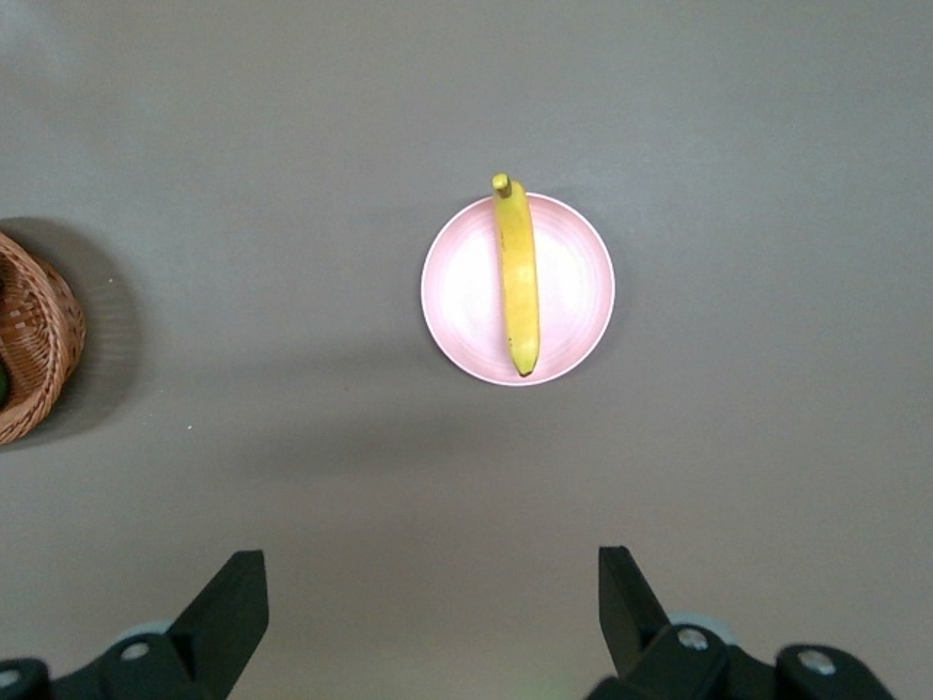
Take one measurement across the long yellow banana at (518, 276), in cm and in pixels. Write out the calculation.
Real size ≈ 18.5 cm
Opposite edges: (509, 178), (528, 373)
Apparent size = sqrt((528 - 509)^2 + (373 - 178)^2) = 196 px
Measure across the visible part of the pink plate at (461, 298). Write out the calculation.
Real size ≈ 19.8 cm
Opposite edges: (421, 297), (615, 283)
Apparent size = sqrt((615 - 421)^2 + (297 - 283)^2) = 195 px
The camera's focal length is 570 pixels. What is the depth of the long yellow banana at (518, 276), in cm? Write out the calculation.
Depth = focal length * real size / apparent size = 570 * 18.5 / 196 = 53.8 cm
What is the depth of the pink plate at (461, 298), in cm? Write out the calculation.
Depth = focal length * real size / apparent size = 570 * 19.8 / 195 = 57.9 cm
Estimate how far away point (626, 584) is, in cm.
12.5
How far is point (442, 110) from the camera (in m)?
0.57
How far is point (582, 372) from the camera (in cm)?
60.5
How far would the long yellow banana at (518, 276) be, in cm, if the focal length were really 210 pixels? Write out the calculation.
Depth = focal length * real size / apparent size = 210 * 18.5 / 196 = 19.8 cm
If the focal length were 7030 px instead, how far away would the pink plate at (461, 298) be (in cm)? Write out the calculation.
Depth = focal length * real size / apparent size = 7030 * 19.8 / 195 = 713.8 cm
